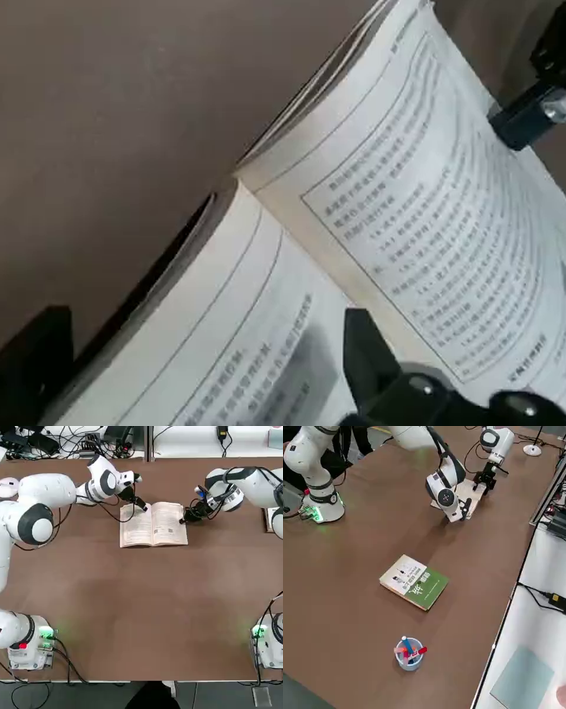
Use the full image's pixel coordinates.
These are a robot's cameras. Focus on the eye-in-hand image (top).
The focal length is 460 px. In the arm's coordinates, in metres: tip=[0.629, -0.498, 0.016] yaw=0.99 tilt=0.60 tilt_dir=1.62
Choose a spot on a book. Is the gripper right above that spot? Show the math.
Book: at (423, 182)
Where the gripper would land: (211, 314)
Error right in the picture ≈ 0.088 m
Error up in the picture ≈ 0.050 m
Picture right, in the arm's axes = (cos(yaw), sin(yaw)) = (cos(0.99), sin(0.99)) = (0.549, 0.836)
Picture up, in the arm's axes = (-sin(yaw), cos(yaw)) = (-0.836, 0.549)
Move = error right * picture right + error up * picture up = 0.088 * (0.549, 0.836) + 0.050 * (-0.836, 0.549) = (0.007, 0.101) m
Target = tip + move = (0.629, -0.498) + (0.007, 0.101) = (0.636, -0.397) m
Length of the move = sqrt(0.007^2 + 0.101^2) = 0.101 m
Lined up (within 0.02 m)? 0.101 >= 0.02, so no
